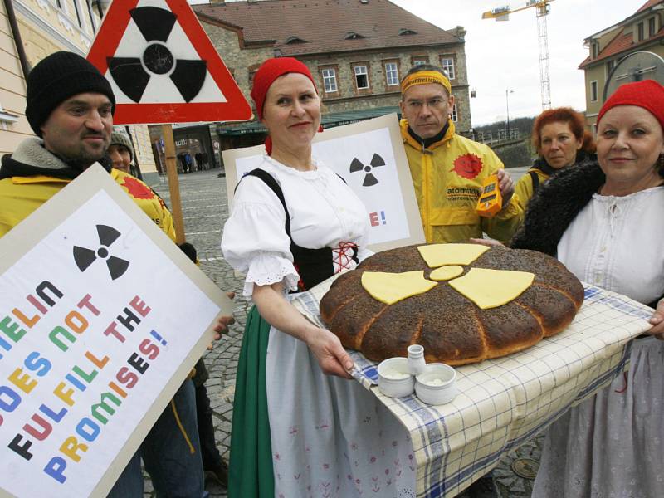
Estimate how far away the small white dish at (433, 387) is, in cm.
85.3
